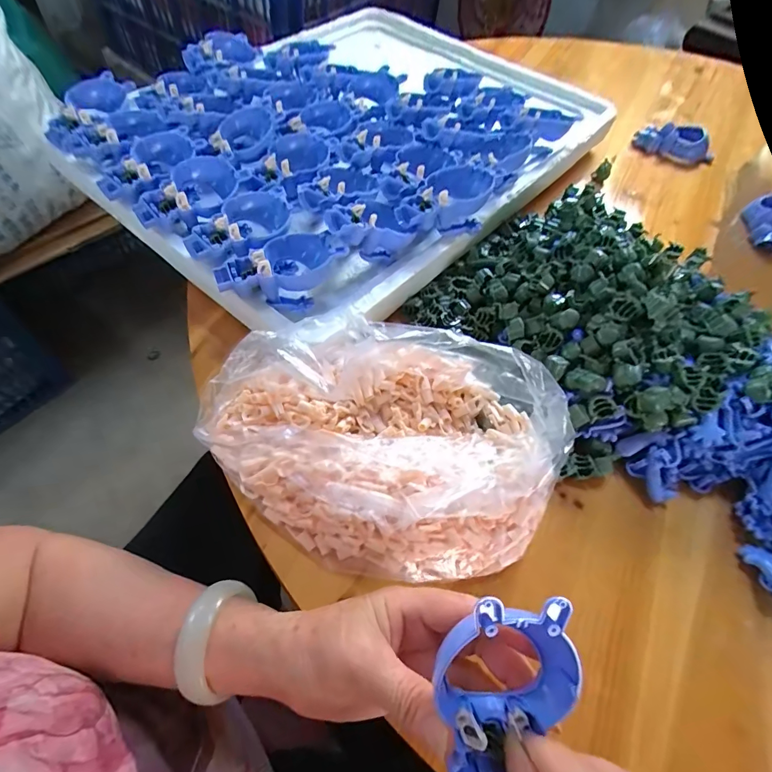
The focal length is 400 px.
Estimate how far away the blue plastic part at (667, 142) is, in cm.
54.3
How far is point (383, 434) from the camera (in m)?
0.25
